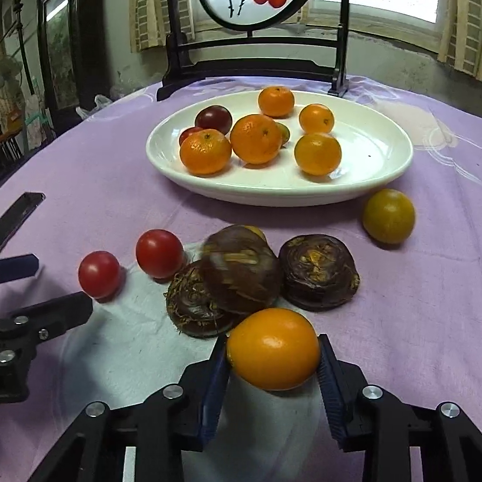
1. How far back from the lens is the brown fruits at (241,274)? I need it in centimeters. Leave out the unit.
11.5
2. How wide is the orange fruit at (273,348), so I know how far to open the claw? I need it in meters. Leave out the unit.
0.038
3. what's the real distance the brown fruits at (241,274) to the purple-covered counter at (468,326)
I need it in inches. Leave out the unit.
5.6
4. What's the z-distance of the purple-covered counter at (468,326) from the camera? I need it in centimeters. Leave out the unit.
13.4
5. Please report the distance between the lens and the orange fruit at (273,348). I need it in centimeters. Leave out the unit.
10.1
